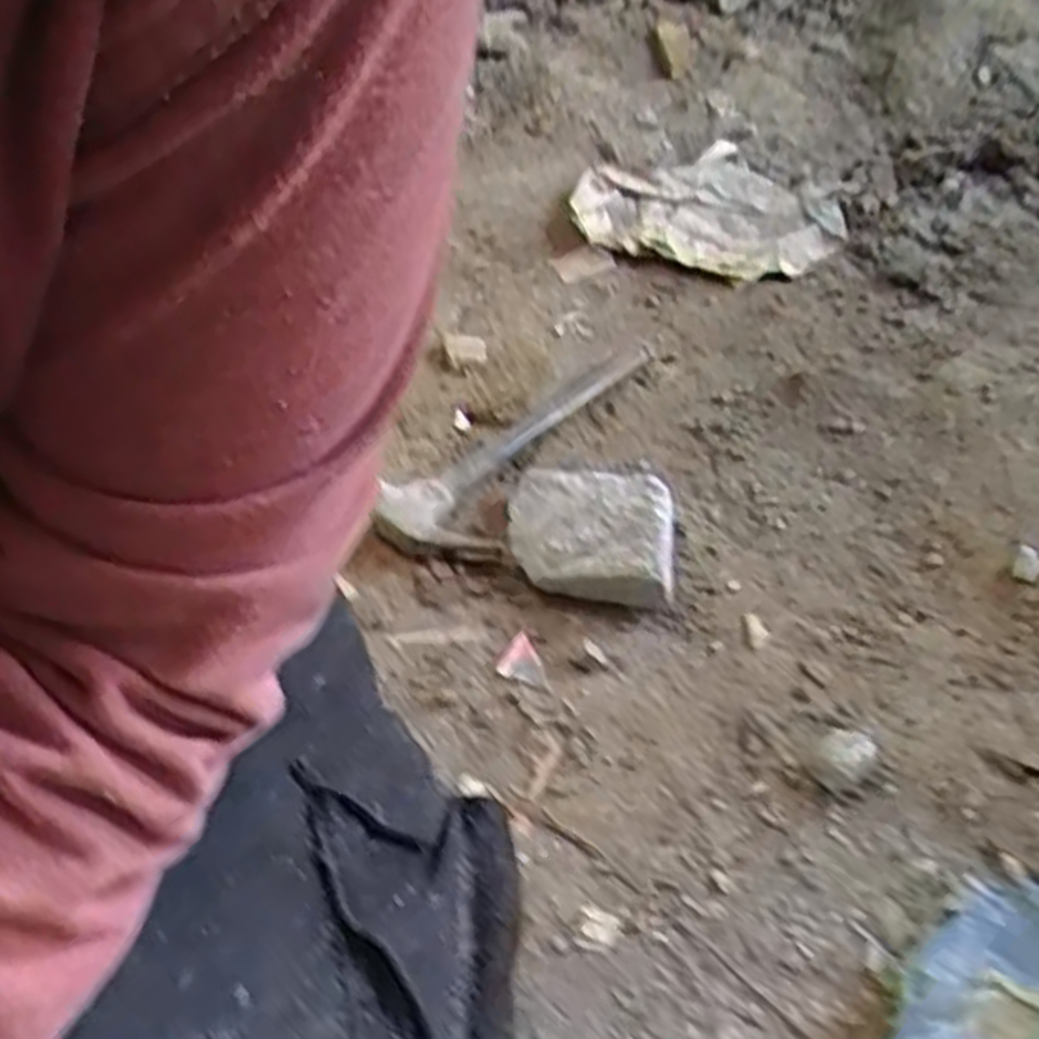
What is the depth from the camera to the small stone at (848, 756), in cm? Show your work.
Edges: (811, 758), (877, 758)
True span across the view ≈ 3.9 cm
Span in pixels = 877 - 811 = 66 px
Focal length ≈ 1040 px
Depth = focal length · true span / span in pixels = 1040 · 3.9 / 66 = 61.5 cm
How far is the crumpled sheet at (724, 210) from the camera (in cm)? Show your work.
Edges: (582, 173), (846, 240)
True span across the view ≈ 26.5 cm
Span in pixels = √((846 - 582)² + (240 - 173)²) = 272 px
Depth = focal length · true span / span in pixels = 1040 · 26.5 / 272 = 101.3 cm
